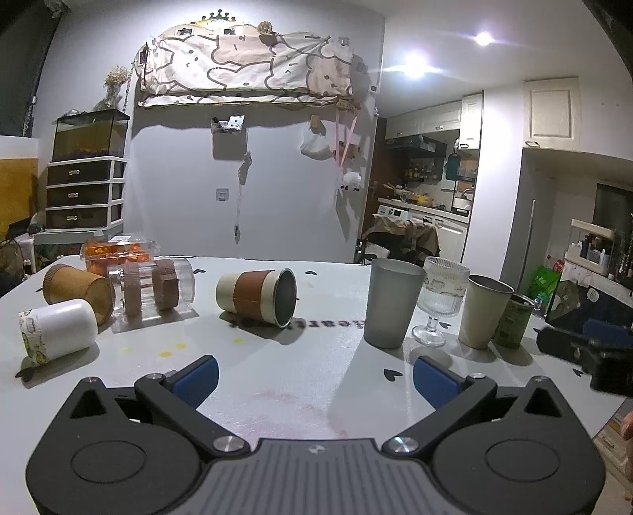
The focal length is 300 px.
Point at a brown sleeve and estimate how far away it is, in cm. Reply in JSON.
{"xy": [257, 297], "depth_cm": 38.6}
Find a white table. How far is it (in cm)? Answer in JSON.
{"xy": [296, 380], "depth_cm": 31.1}
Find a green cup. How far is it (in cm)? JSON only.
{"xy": [514, 320], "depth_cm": 41.3}
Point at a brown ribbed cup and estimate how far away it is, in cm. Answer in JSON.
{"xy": [76, 291], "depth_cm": 29.6}
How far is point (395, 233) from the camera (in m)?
1.417
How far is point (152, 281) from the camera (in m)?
0.380
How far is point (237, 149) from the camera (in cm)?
115.2
